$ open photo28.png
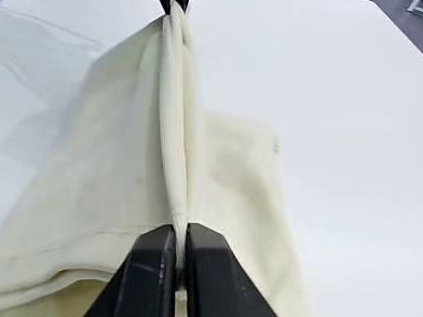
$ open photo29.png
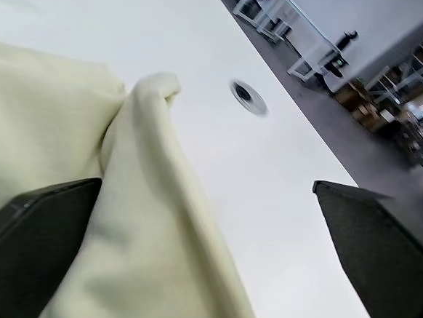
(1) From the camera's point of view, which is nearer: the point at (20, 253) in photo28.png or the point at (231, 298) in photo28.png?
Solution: Should be the point at (231, 298) in photo28.png.
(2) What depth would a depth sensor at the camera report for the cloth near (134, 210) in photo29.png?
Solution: Its depth is about 79 mm.
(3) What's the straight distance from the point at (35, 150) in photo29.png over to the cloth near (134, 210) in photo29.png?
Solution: Just about 42 mm.
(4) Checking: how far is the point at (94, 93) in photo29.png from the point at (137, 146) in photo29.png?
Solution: Somewhere around 35 mm.
